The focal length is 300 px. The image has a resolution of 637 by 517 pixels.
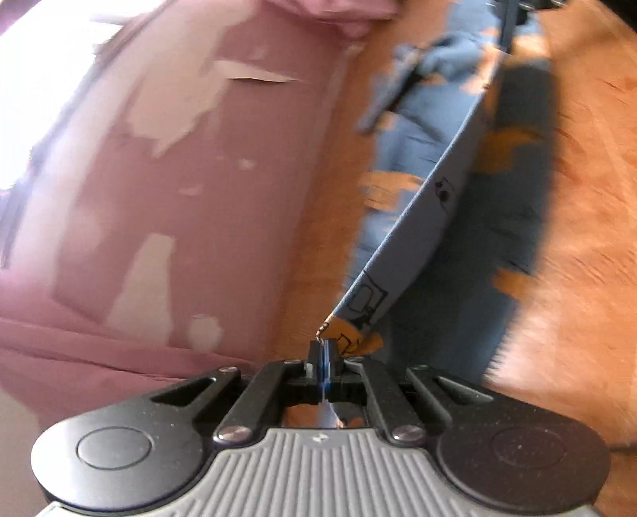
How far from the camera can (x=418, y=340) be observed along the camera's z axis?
0.20 metres

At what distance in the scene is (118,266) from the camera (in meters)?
0.46

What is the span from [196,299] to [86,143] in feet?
1.38

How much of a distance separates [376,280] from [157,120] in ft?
1.97

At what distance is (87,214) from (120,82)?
326 millimetres

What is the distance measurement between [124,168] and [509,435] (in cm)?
64.7

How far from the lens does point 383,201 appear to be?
0.918 feet

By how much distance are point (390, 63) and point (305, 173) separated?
295 mm

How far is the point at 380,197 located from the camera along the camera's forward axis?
28.6cm

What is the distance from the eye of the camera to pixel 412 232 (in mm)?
152

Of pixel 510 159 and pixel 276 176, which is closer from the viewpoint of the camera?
pixel 510 159

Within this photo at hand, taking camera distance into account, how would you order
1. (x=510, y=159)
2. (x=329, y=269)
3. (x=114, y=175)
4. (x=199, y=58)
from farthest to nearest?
(x=199, y=58) > (x=114, y=175) > (x=329, y=269) > (x=510, y=159)

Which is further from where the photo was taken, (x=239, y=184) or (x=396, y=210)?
(x=239, y=184)

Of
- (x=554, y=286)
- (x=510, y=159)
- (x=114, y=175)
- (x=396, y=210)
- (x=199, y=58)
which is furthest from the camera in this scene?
(x=199, y=58)

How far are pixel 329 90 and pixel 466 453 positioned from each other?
31.47 inches

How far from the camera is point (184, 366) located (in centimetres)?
44.7

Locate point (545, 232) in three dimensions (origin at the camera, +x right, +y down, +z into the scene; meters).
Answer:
(0.126, -0.025, 0.134)

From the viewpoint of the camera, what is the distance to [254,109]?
57.9 centimetres

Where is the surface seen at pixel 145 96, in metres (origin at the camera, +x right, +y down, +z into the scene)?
(-0.386, -0.393, 0.477)

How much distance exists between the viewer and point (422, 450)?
0.172 feet

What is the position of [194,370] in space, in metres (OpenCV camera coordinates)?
(-0.217, 0.158, 0.455)

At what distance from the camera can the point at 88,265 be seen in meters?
0.43

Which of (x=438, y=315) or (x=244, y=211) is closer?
(x=438, y=315)
